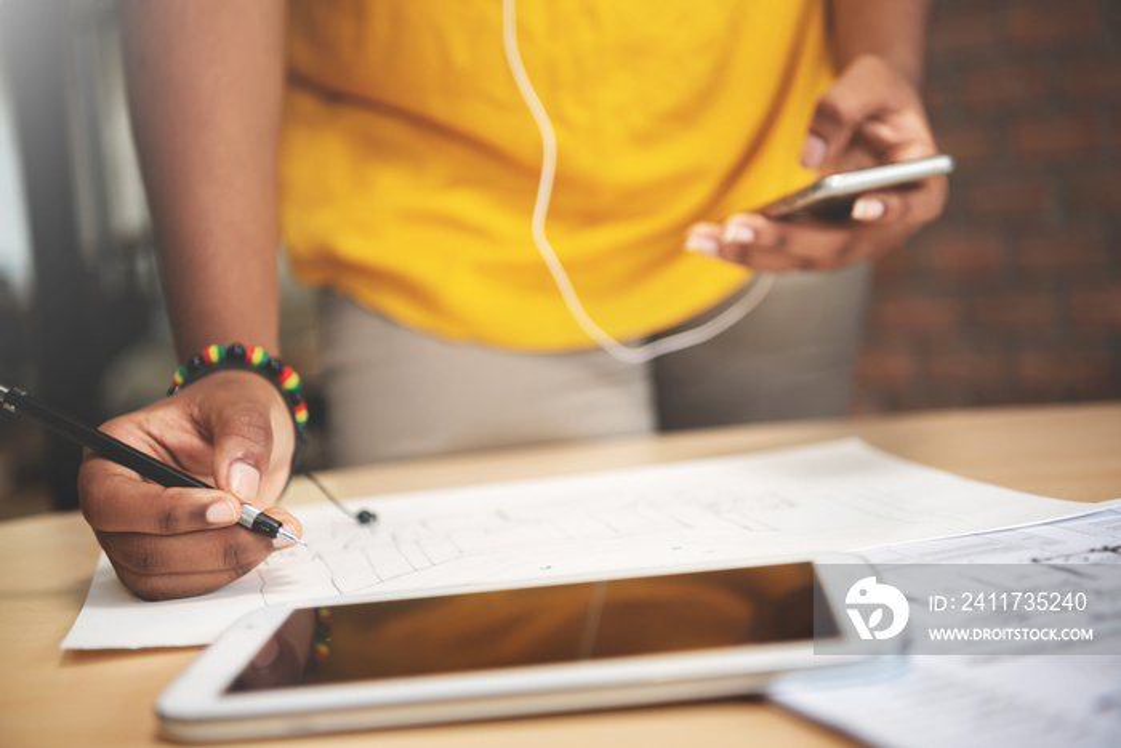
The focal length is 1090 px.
If I'm looking through this camera, how far away is the white paper at x=583, y=535? A rough figure will do. 44 centimetres
